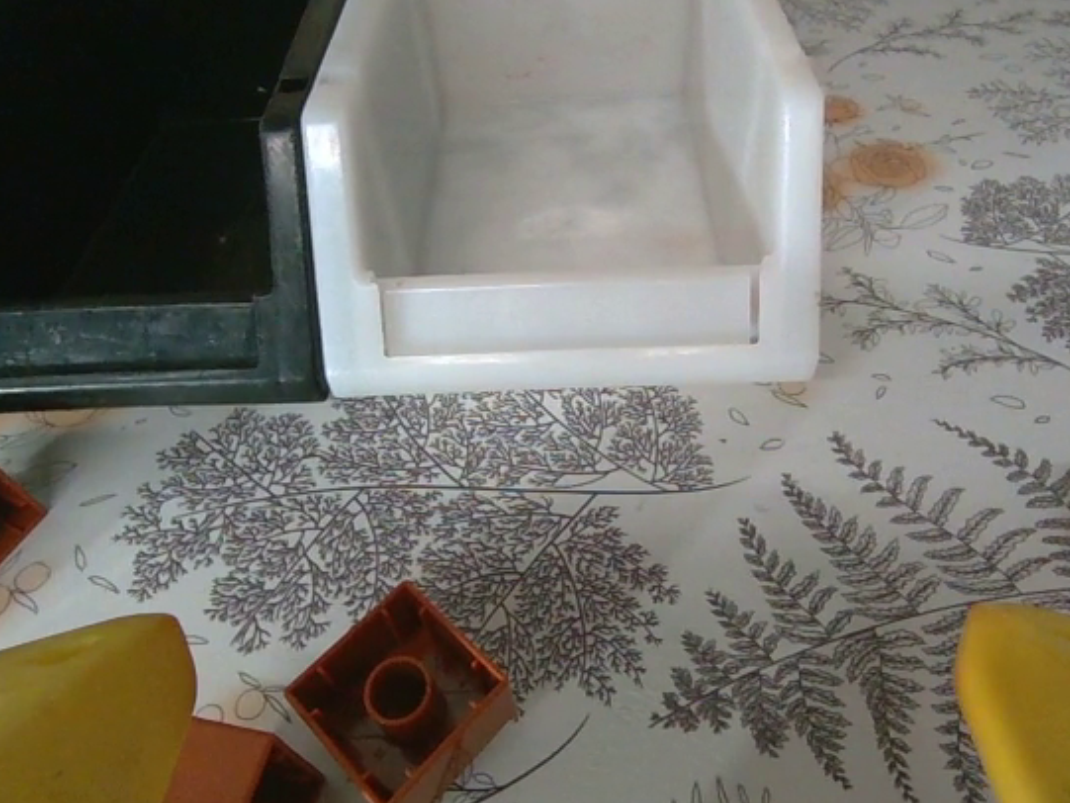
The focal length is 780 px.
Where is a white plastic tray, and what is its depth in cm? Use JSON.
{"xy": [562, 123], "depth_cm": 30.9}
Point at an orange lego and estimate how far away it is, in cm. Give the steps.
Location: (404, 701)
Edges: (339, 641), (465, 767)
Apparent size = sqrt((465 - 339)**2 + (767 - 641)**2) = 178 px
Actual size ~ 3.5 cm
Distance from the camera = focal length * actual size / apparent size = 780 * 3.5 / 178 = 15.3 cm
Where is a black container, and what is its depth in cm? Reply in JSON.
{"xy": [117, 84], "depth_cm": 29.3}
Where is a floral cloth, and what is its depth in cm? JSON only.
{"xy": [720, 584], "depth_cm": 18.3}
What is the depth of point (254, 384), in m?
0.180
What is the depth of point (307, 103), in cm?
17.9
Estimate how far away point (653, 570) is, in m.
0.186
